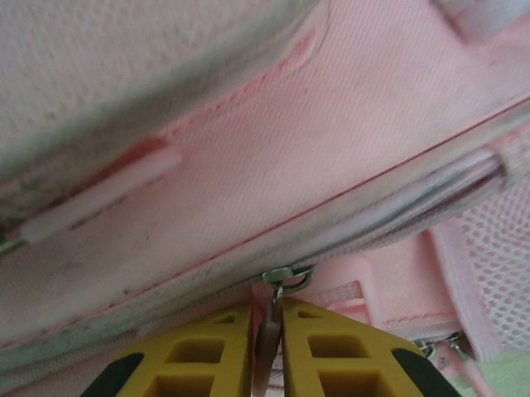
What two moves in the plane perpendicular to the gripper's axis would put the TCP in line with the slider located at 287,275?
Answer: 5 mm to the right and 17 mm up
